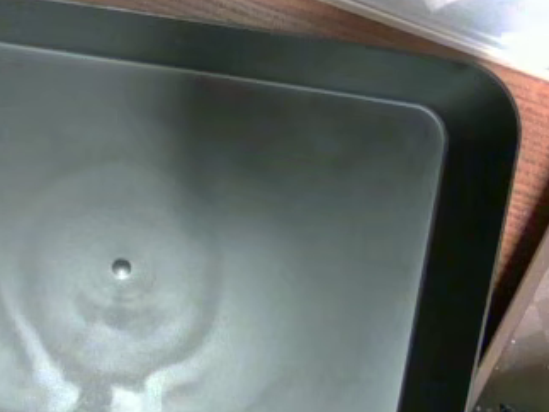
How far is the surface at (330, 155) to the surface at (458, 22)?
6.9cm
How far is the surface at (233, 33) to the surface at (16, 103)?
9.5cm
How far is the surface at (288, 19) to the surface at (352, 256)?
9.9cm
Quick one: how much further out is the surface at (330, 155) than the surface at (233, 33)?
3.7cm
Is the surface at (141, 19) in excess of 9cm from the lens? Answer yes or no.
yes
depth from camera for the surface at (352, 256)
23.1cm
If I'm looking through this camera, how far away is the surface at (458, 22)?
22.1cm
